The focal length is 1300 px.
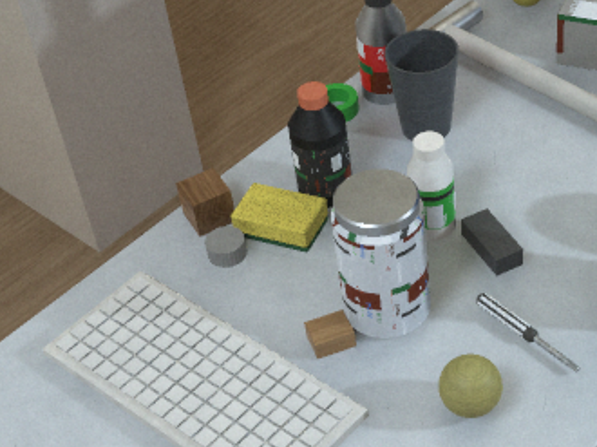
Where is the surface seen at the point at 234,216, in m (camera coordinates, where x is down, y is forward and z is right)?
(-0.007, 1.334, -0.066)

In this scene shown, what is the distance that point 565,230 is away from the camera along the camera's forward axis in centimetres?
130.2

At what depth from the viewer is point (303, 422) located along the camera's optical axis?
114.2 centimetres

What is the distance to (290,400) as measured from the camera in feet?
3.812

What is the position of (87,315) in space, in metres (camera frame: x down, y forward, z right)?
(0.091, 1.275, -0.206)

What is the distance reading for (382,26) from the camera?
4.652 feet

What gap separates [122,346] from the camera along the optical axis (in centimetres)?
124.0

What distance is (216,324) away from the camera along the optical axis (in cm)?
124.2

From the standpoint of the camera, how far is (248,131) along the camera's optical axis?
2873mm

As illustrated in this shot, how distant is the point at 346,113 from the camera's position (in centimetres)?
146.1
